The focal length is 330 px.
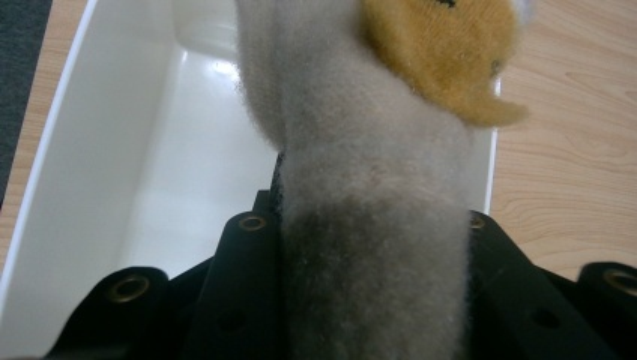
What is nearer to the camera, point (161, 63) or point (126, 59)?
point (126, 59)

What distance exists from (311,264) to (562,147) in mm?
342

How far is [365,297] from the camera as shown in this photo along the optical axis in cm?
6.1

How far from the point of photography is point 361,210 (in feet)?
0.22

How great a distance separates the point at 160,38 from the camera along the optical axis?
0.679 ft

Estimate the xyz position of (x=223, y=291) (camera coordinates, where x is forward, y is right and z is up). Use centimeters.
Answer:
(6.2, -1.8, -2.1)

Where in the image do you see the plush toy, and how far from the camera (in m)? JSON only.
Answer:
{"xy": [368, 195], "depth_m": 0.067}

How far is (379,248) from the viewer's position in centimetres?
6.4

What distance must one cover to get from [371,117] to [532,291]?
0.05 m

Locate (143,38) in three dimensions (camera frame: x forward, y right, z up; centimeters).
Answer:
(18.4, -10.0, 8.1)

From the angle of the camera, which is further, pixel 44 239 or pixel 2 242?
pixel 2 242

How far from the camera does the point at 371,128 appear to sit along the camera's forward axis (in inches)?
2.86

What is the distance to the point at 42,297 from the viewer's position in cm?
14.3

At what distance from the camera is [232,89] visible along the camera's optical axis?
0.24 meters

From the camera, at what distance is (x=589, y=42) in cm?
32.8

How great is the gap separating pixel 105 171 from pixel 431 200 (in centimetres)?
17.4

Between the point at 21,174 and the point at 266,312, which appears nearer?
the point at 266,312

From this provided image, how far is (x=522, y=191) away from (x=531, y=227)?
34mm
